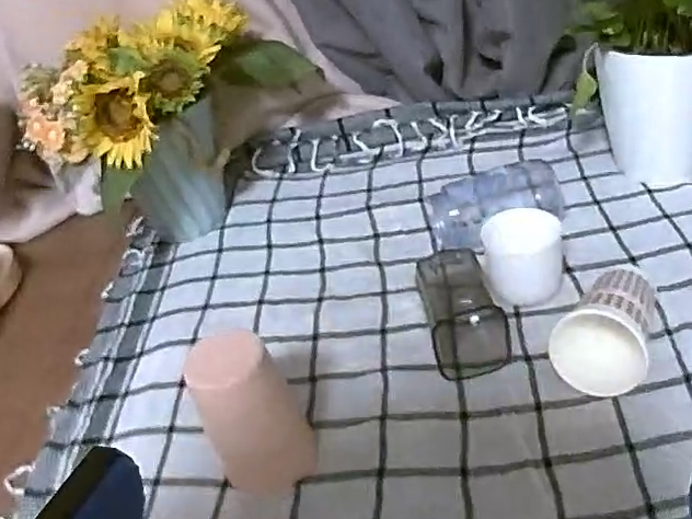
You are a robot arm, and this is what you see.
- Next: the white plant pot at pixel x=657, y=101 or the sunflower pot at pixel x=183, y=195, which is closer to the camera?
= white plant pot
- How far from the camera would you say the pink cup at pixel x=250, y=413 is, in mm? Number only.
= 421
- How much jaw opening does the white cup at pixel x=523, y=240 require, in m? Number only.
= 0.068
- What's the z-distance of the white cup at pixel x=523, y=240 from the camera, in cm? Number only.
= 55.5
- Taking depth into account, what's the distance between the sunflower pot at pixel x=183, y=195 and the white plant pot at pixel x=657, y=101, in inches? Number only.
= 20.7
